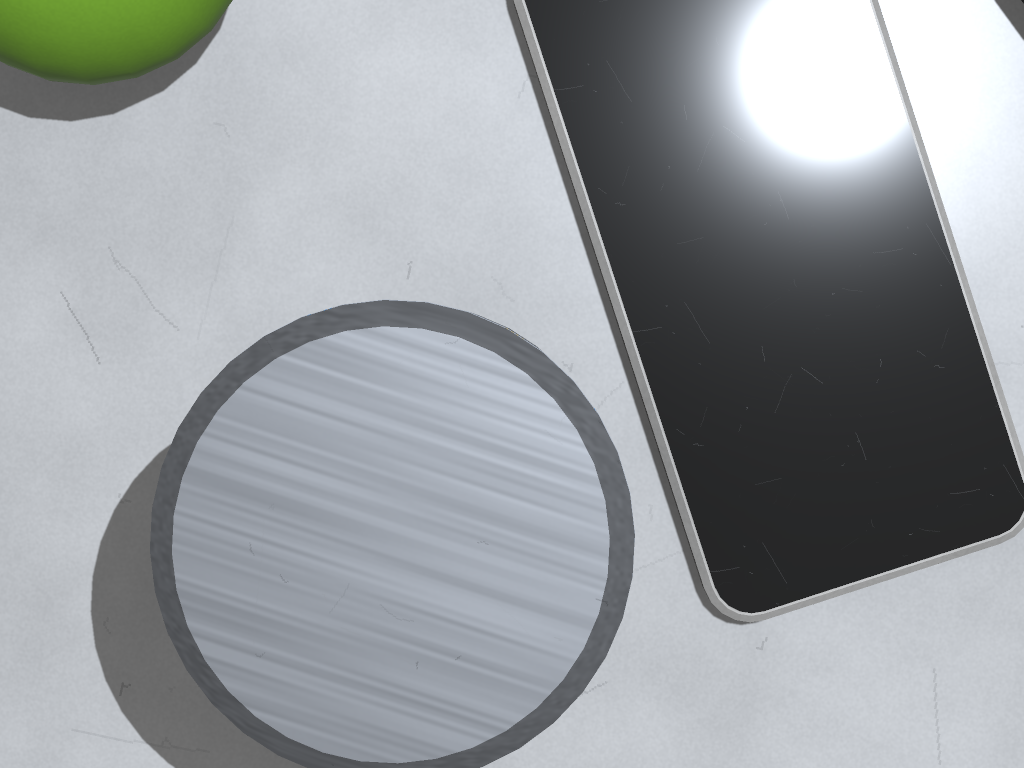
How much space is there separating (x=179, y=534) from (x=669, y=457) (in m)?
0.13

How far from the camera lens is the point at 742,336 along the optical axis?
42.0cm

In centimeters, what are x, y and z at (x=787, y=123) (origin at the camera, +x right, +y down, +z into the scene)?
(5.4, -5.1, 41.9)

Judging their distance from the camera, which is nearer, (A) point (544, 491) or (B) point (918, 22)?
(A) point (544, 491)

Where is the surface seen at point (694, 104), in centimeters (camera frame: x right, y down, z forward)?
(3.6, -5.5, 41.9)

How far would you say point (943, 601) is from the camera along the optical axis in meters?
0.43

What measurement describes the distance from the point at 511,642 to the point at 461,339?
0.05 metres

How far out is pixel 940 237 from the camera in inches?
16.51

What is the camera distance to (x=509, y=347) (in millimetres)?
320

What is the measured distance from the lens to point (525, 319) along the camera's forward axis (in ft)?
1.40

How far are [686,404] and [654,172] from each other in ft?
0.15

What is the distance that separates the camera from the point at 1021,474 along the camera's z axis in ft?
1.38

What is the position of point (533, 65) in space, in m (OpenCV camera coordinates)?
(0.004, -0.064, 0.425)

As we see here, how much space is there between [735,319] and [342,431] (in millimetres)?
125

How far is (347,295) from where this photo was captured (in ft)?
1.40

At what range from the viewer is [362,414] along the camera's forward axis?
0.32 m

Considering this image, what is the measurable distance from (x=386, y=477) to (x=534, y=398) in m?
0.03

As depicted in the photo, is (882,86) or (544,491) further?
(882,86)

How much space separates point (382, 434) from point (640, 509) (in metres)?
0.12

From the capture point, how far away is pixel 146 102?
42.7 centimetres
